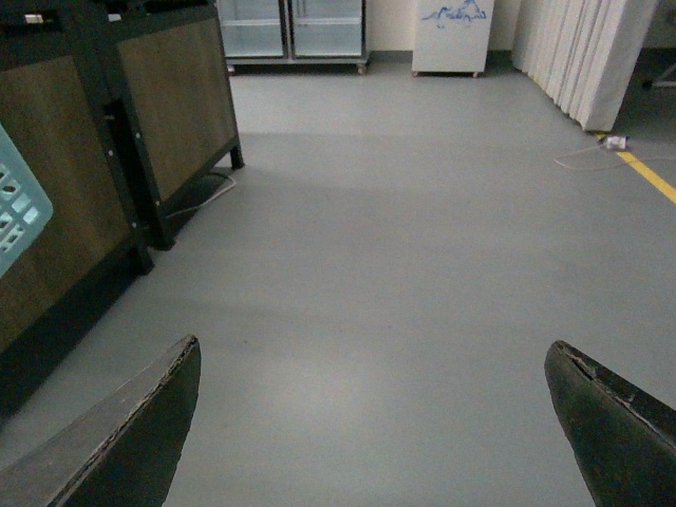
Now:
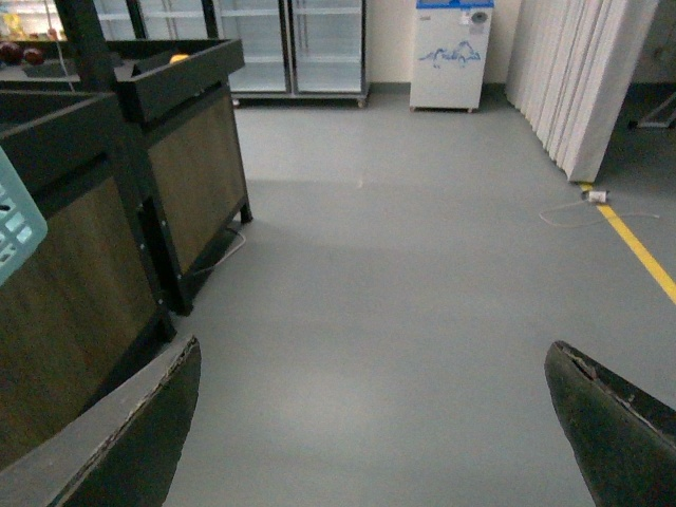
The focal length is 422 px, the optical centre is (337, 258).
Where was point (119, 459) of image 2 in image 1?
on the gripper
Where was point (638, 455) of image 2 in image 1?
on the gripper
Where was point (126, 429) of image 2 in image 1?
on the gripper
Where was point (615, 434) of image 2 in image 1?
on the gripper
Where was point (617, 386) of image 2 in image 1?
on the gripper
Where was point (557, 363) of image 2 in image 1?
on the gripper
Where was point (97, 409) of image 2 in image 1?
on the gripper
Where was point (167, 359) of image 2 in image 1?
on the gripper
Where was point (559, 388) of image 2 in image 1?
on the gripper
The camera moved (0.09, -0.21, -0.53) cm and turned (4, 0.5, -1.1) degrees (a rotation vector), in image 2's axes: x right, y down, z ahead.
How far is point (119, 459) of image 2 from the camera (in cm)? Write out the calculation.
In image 1: it moves with the camera, so can't triangulate
Estimated depth ≈ 6.9 cm
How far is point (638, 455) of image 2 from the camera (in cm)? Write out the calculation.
In image 1: it moves with the camera, so can't triangulate
Estimated depth ≈ 7.3 cm
